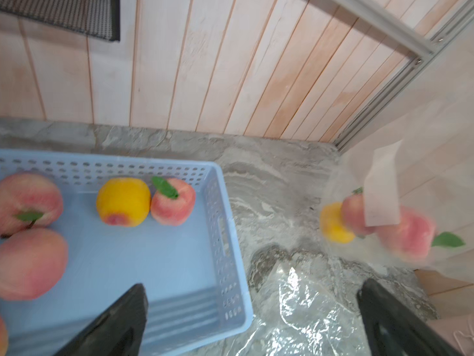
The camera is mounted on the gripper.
| end effector tip to the leafy pink peach at [173, 201] distance | 28.4 centimeters |
| the blue basket at [231, 237] distance along gripper axis | 19.3 centimeters |
| left or right the blue basket at [231, 237] | Left |
